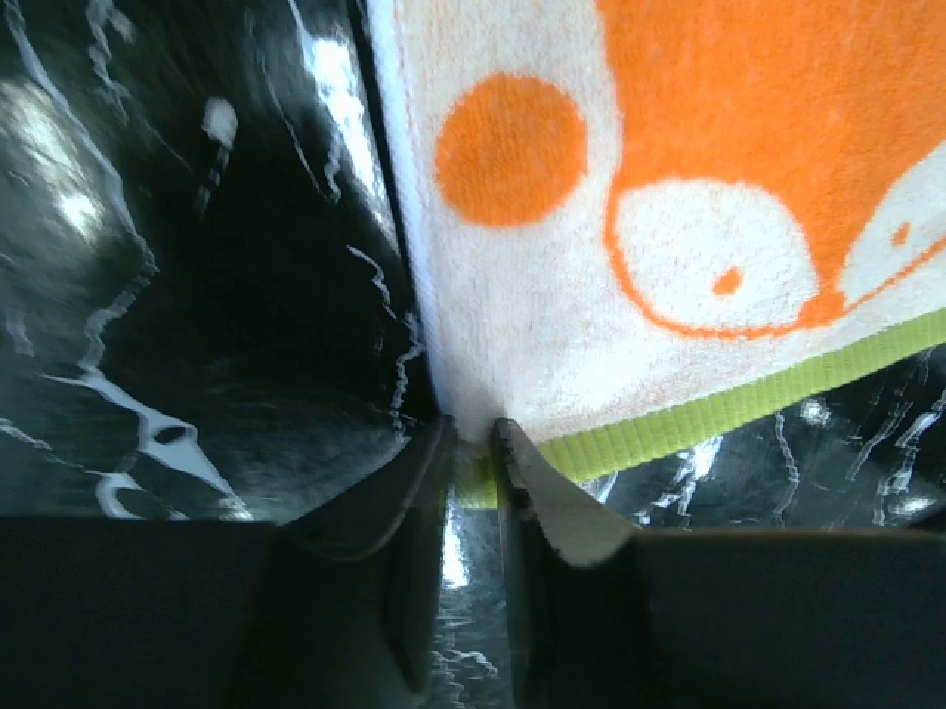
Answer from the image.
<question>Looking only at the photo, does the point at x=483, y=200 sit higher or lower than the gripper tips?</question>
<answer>Higher</answer>
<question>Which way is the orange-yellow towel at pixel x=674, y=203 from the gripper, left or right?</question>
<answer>Right</answer>
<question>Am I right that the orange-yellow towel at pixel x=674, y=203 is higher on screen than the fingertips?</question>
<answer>Yes</answer>
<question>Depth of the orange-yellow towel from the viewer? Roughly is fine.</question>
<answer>6 in</answer>
